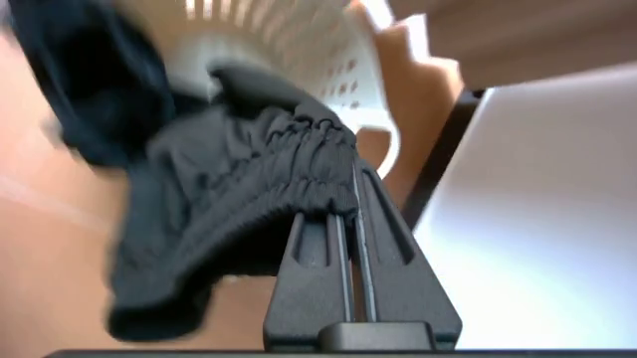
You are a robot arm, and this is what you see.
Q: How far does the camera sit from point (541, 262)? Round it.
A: I'd say 58 cm.
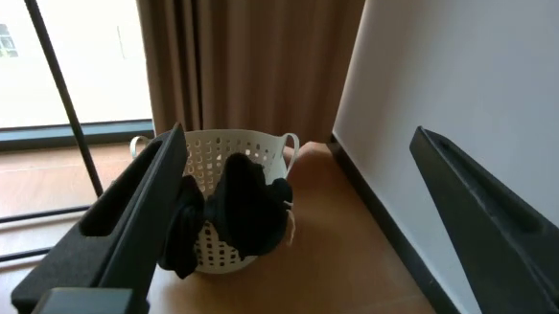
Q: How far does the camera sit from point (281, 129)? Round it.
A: I'd say 143 cm.
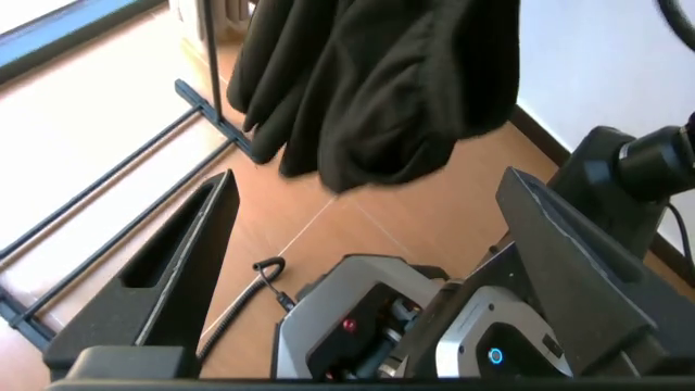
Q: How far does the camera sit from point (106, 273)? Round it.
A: I'd say 100 cm.
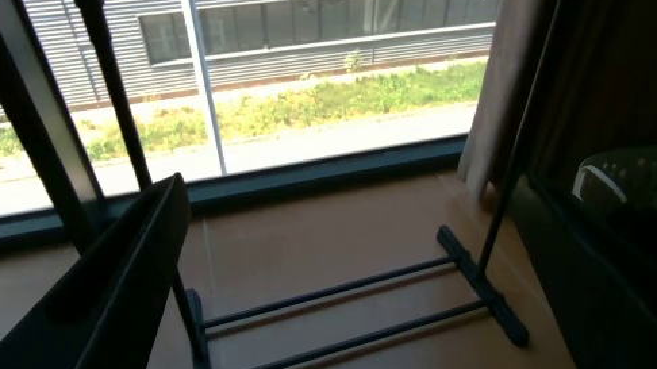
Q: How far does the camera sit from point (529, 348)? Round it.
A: I'd say 117 cm.
